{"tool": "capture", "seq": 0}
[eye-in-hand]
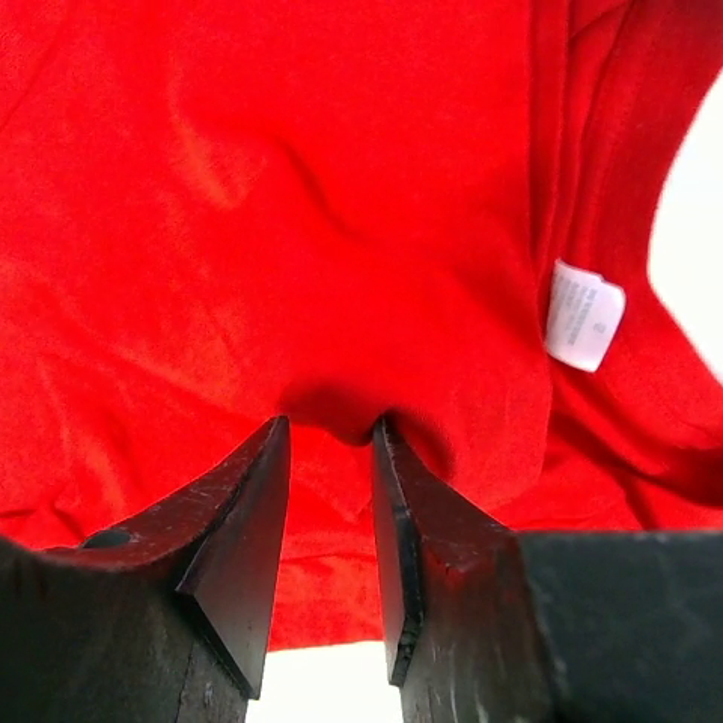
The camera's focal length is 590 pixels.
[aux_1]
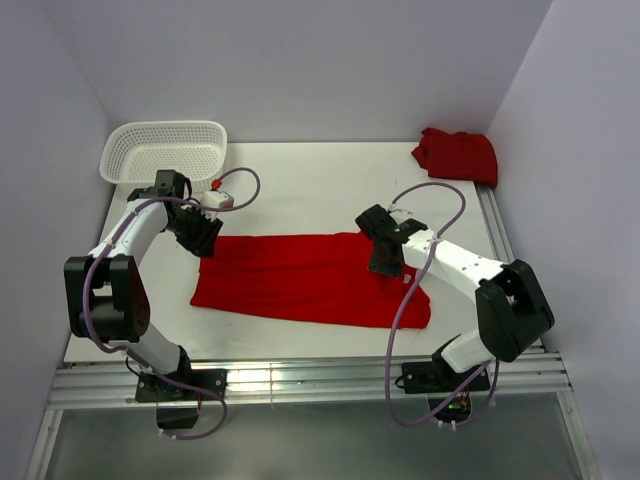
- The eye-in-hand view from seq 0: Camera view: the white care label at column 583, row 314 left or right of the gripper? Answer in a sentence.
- The lateral correction needed for the white care label at column 583, row 314 is to the right.
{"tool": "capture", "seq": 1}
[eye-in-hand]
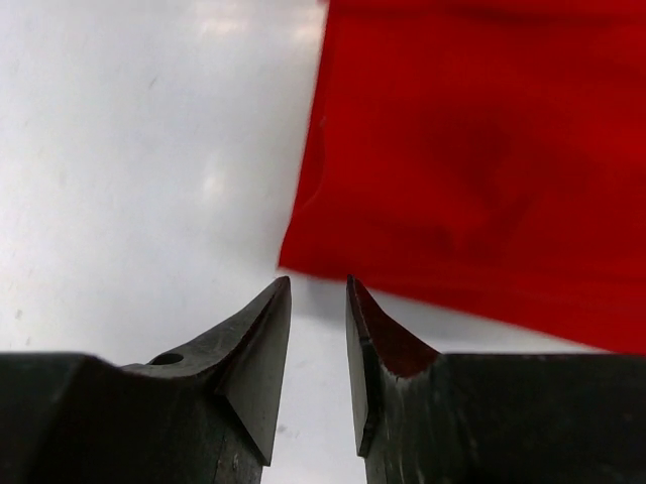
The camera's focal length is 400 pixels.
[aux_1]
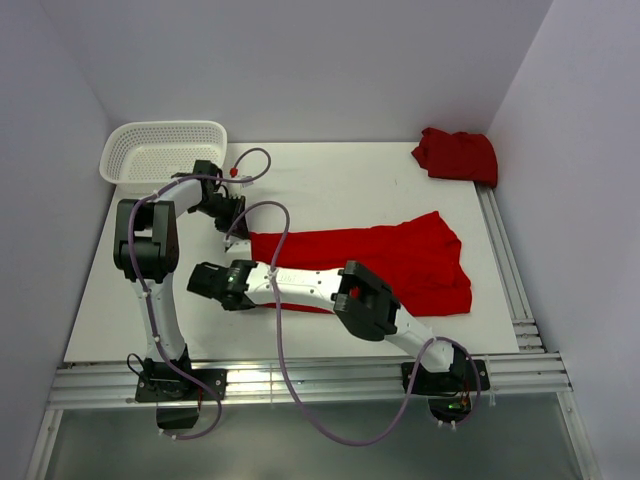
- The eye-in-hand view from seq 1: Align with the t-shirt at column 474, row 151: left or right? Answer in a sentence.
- Relative to my fingers, the t-shirt at column 474, row 151 is on my right.
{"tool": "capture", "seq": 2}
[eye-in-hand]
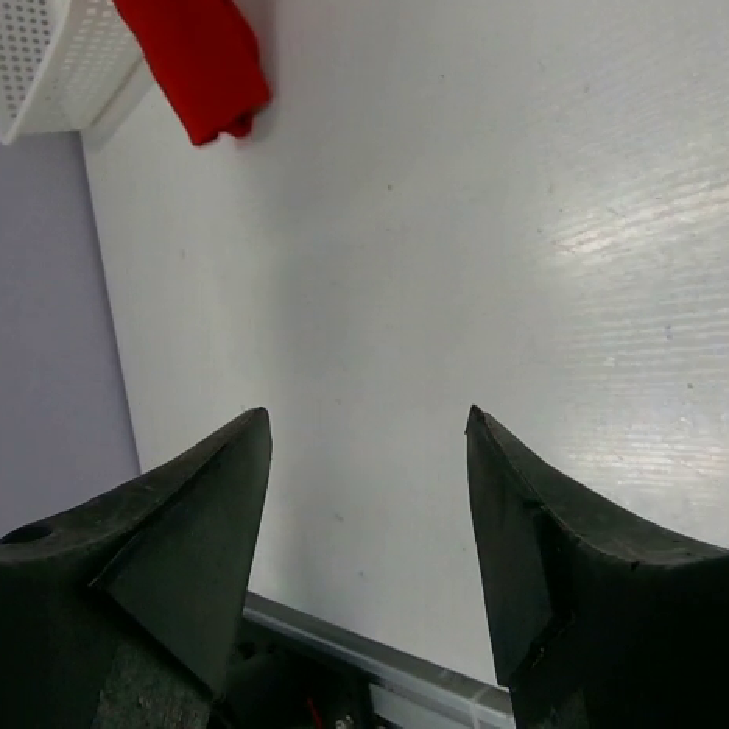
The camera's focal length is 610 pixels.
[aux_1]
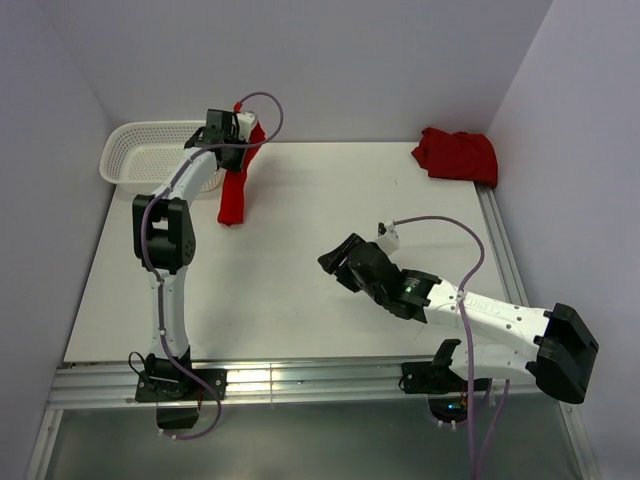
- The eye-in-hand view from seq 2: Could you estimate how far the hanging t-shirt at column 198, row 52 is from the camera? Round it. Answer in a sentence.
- Relative to the camera, the hanging t-shirt at column 198, row 52 sits at a depth of 39 centimetres.
